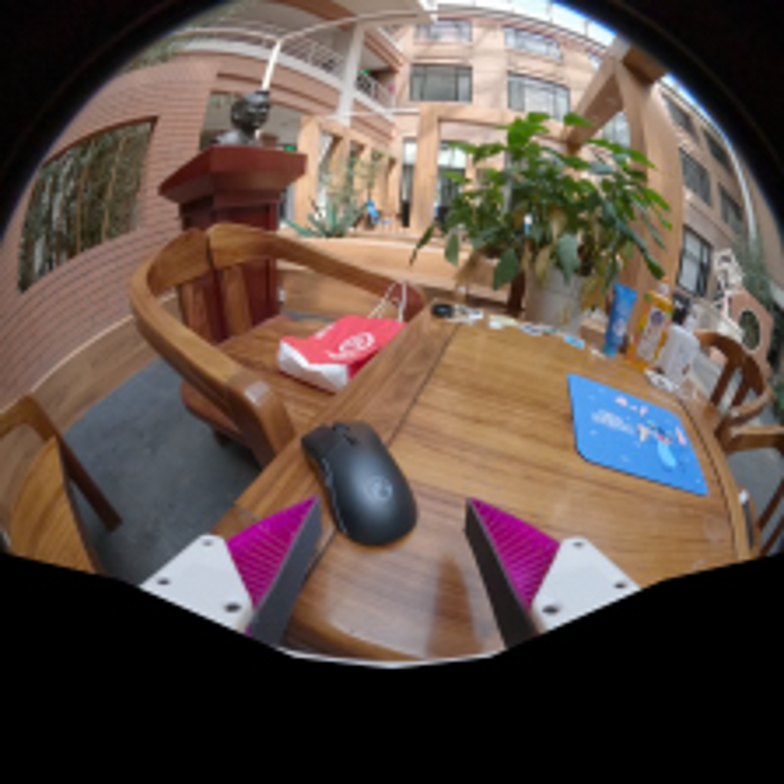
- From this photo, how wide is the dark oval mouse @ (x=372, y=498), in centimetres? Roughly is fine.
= 5
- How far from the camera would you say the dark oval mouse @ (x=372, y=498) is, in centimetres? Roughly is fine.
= 20
